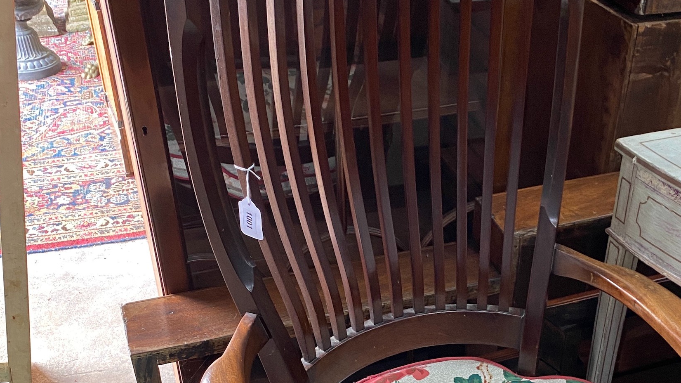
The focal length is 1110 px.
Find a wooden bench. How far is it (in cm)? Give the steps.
Position in the image: (219, 311)
Edges: (133, 357), (614, 190)
Span in pixels = √((614 - 133)² + (357 - 190)²) = 509 px
Physical span ≈ 74.8 cm
Depth = focal length · physical span / span in pixels = 1110 · 74.8 / 509 = 163.1 cm
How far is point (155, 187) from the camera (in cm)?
156.1
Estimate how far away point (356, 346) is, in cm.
147.3
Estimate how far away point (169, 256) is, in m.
1.642
